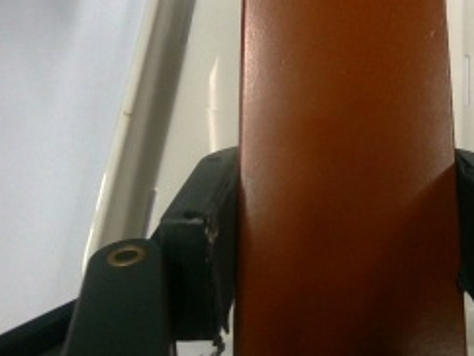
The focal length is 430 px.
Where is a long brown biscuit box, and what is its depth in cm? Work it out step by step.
Location: (343, 163)
Edges: (241, 162), (453, 162)
Size in the image = 453 - 241 = 212 px
Actual size ≈ 4.6 cm
Depth = focal length × actual size / size in the image = 430 × 4.6 / 212 = 9.3 cm
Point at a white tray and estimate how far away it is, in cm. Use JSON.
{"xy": [136, 124], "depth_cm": 18.9}
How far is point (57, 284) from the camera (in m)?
0.194
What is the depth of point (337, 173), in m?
0.089
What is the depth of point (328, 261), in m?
0.087
